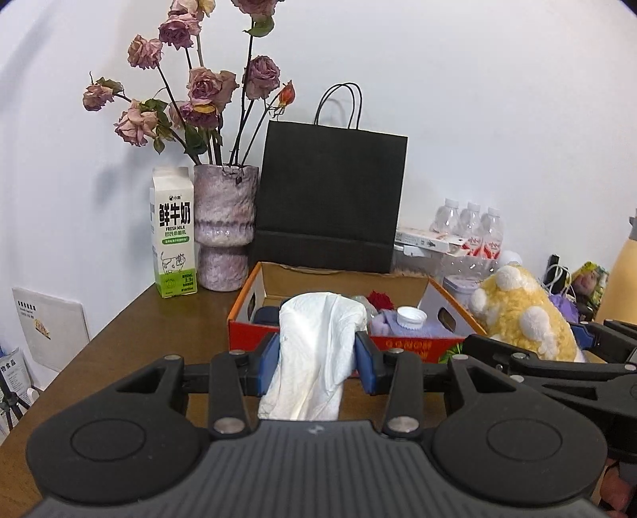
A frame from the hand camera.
Query: Want the milk carton seen at (171, 191) closer to the image centre? Push it from which side, right or left?
Result: left
Query: Cropping away the half of the image with the milk carton seen at (171, 191), which half would be kept, right or left?
Result: right
